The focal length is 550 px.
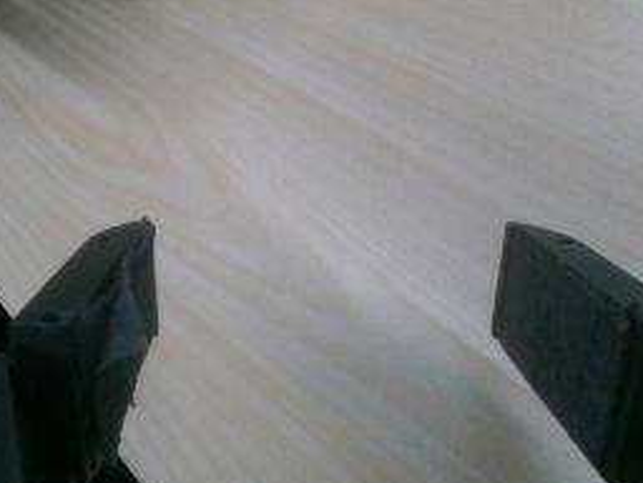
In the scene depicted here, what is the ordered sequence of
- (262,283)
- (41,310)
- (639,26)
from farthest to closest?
(639,26), (262,283), (41,310)

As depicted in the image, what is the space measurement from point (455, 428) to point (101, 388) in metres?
0.081

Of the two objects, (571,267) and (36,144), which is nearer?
(571,267)

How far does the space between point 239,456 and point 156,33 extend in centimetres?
15.5

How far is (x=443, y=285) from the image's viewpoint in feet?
0.452

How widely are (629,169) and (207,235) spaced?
0.370 feet

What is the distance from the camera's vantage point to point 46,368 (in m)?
0.062

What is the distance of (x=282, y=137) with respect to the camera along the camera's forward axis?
0.168 metres

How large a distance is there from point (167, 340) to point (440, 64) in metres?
0.116

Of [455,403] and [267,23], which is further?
[267,23]

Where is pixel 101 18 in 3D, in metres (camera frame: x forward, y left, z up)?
(0.210, 0.089, 0.090)

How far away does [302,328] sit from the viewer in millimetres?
138

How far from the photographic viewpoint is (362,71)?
0.175 meters

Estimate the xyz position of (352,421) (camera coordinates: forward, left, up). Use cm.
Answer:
(12.6, -0.7, -4.1)

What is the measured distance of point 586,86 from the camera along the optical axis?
15.9 centimetres

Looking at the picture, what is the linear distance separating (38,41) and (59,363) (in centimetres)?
19.6

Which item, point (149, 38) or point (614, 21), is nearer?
point (614, 21)

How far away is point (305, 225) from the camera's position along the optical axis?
15.2 centimetres

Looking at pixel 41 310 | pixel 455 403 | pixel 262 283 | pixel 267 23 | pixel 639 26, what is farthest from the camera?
pixel 267 23

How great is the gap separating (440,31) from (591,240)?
83 millimetres

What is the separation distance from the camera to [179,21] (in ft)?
0.663

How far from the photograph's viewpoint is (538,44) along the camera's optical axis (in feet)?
0.555

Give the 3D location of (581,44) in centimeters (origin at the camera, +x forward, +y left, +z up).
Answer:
(16.7, -7.7, 5.9)
